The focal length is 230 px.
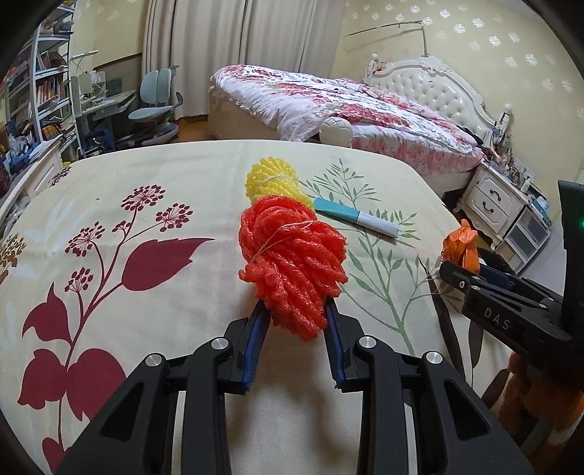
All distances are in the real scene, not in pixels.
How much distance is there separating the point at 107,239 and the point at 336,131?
0.547 metres

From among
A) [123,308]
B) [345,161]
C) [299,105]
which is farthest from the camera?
[299,105]

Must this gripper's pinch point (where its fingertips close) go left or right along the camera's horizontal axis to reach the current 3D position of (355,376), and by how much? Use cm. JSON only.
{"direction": "right", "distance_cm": 2.1}

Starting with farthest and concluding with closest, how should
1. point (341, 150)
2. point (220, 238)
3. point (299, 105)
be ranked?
point (299, 105)
point (341, 150)
point (220, 238)

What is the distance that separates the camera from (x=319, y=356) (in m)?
0.129

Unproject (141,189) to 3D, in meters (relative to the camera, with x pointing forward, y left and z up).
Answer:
(0.224, 0.188, 0.069)

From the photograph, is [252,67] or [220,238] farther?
[252,67]

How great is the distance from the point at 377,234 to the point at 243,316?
0.501 feet

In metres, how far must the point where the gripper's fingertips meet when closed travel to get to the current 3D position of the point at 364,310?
0.061

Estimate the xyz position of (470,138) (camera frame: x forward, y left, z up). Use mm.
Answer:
(1159, -1354, 815)

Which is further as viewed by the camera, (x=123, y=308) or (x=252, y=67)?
(x=252, y=67)

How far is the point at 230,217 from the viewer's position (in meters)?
0.205

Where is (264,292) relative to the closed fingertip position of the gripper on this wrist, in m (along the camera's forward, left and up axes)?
(-0.031, 0.013, 0.014)

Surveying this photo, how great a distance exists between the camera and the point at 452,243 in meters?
0.165

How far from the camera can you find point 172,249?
16.9cm

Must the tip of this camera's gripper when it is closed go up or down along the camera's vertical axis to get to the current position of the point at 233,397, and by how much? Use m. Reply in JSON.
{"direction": "down", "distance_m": 0.052}

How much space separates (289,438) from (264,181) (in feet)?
0.614

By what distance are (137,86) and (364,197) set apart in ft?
9.172

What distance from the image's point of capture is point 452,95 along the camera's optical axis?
4.632 feet

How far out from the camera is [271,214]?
0.355 feet

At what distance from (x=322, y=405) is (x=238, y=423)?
4.9cm

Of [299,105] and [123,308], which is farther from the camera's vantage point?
[299,105]

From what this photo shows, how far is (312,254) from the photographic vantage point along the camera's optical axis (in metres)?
0.104

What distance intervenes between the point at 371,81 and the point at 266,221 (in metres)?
3.124

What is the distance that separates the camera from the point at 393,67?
6.028 ft

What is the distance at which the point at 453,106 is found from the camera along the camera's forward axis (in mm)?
1454

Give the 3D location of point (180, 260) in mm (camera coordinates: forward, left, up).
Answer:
(163, 90, -12)
